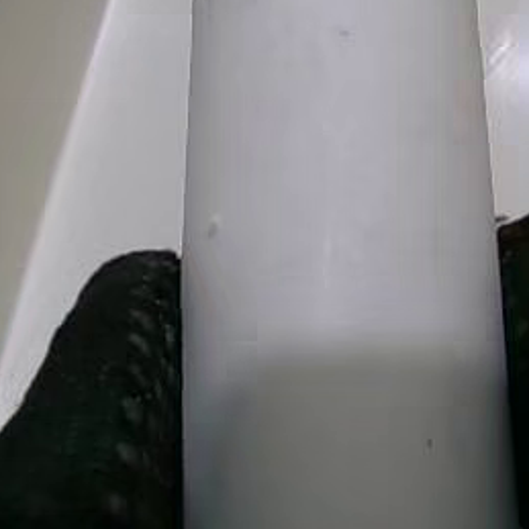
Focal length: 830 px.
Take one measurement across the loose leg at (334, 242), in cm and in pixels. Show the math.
Actual span ≈ 3.2 cm
Edge pixels: (182, 243), (495, 242)
Span in pixels = sqrt((495 - 182)^2 + (243 - 242)^2) = 313 px
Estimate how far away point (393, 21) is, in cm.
8.6
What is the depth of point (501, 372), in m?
0.079
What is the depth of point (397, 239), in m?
0.076
